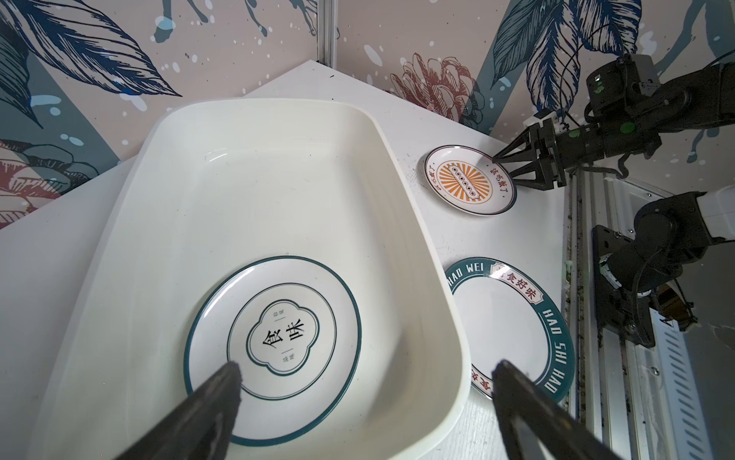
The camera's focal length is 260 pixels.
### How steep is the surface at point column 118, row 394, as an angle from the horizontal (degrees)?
83°

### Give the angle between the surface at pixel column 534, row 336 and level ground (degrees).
3°

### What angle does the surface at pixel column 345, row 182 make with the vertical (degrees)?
87°

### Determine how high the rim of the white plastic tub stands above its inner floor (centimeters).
8.7 cm

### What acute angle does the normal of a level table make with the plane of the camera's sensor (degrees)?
53°

